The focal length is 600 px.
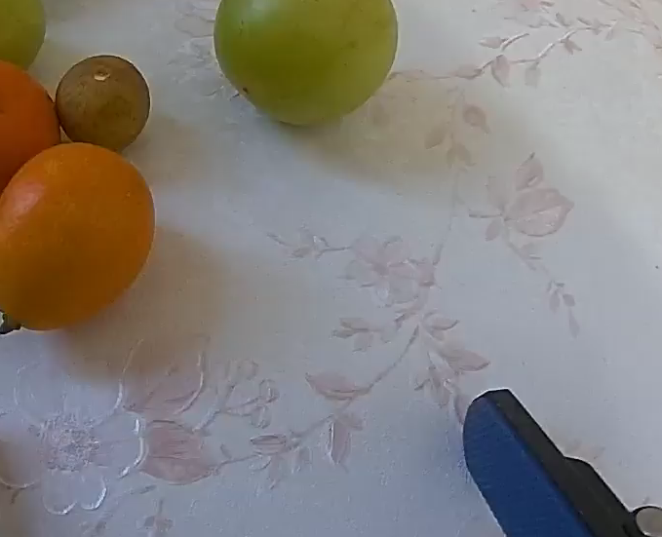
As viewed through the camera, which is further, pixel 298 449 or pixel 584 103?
pixel 584 103

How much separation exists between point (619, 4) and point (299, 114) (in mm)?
163

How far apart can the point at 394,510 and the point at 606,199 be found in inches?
4.07

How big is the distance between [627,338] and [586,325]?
13mm

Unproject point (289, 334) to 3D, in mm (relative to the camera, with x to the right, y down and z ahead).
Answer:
(-9, 14, 127)

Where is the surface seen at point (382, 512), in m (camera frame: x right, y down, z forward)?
(0.011, 0.047, 0.111)

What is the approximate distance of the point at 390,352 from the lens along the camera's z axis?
12.9cm

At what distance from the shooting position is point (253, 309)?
0.420 ft

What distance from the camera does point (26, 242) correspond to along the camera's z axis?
0.099 meters

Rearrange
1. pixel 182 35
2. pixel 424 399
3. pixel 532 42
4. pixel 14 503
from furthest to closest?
pixel 532 42 → pixel 182 35 → pixel 424 399 → pixel 14 503

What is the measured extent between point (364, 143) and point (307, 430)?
0.076m

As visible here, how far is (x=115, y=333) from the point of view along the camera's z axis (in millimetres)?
120

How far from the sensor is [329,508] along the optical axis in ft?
0.361

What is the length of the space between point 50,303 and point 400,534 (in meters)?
0.080

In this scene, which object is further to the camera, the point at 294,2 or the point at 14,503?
the point at 294,2

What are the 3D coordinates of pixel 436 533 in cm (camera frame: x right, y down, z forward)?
(2.2, 5.2, 11.0)

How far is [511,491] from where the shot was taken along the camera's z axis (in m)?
0.094

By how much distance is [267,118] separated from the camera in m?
0.156

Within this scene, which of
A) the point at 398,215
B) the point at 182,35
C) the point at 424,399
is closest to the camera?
the point at 424,399

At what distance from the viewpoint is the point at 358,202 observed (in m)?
0.146

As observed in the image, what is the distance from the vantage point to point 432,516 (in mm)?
112

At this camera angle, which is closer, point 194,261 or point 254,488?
point 254,488

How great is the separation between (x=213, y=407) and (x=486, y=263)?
7.2cm
